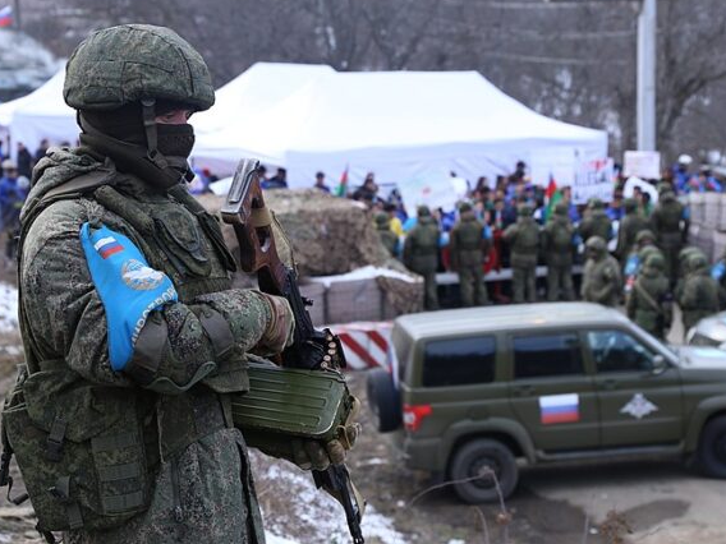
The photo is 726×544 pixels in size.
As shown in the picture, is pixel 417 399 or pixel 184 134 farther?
pixel 417 399

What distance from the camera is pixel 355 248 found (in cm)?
1325

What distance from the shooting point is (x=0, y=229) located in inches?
709

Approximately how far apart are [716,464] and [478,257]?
6.59 m

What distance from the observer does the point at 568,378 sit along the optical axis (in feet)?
28.5

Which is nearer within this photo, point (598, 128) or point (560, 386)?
point (560, 386)

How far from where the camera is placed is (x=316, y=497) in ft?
24.9

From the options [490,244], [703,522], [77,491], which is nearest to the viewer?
[77,491]

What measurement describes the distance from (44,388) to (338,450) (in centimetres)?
78

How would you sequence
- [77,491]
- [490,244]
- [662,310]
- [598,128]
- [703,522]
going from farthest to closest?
[598,128], [490,244], [662,310], [703,522], [77,491]

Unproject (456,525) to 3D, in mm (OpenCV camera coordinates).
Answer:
(719, 1943, 8247)

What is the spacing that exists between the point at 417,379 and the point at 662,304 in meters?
4.22

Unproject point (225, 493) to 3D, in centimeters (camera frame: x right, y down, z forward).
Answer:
(-35, 57, 276)

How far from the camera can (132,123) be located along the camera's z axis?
271 centimetres

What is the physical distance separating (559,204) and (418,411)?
7.97 meters

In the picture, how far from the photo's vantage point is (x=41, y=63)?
4255cm

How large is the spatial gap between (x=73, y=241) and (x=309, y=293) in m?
10.00

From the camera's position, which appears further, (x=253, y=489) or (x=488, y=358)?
(x=488, y=358)

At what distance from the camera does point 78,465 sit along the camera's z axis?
258 centimetres

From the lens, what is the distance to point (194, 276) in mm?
2752

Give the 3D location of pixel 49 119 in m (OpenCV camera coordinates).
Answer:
(-6.58, -3.20, 22.44)

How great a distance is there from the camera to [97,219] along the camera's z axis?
2.57 m

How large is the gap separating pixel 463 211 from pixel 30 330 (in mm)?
12726
